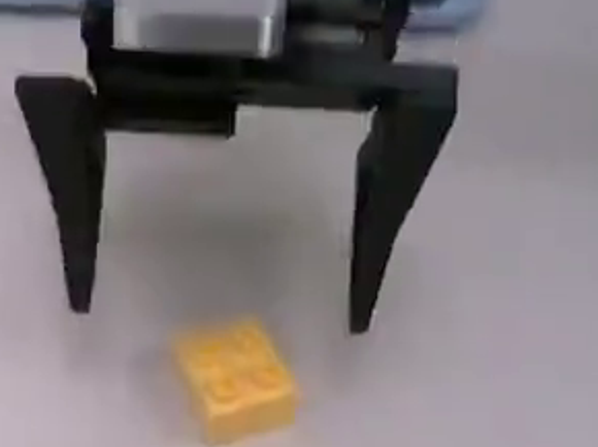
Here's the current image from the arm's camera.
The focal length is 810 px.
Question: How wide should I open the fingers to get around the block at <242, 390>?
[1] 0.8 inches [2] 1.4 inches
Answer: 2

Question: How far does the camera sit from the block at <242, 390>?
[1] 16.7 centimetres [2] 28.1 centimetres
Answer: 2

